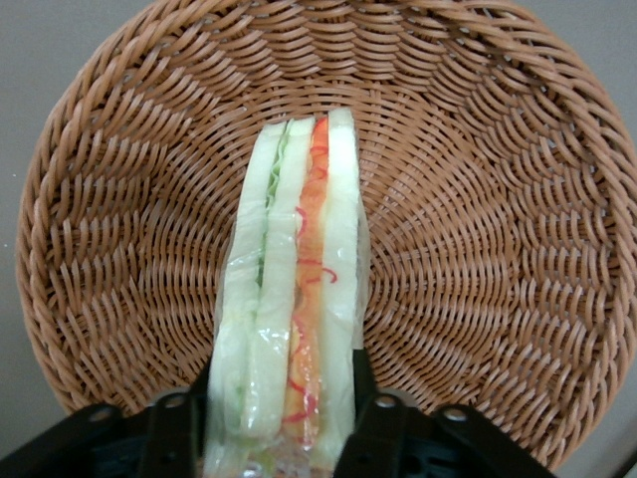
depth to the basket at (478,199) = 211 mm
farther from viewpoint the point at (74,385) vs the sandwich at (295,298) = the point at (74,385)
the point at (417,169) camera range = 208 mm
the sandwich at (295,298) → the point at (27,77) length = 206 mm
front-most of the point at (403,373), the point at (220,333) = the point at (220,333)
3D distance between the point at (403,373) and the basket at (478,199) = 112 mm
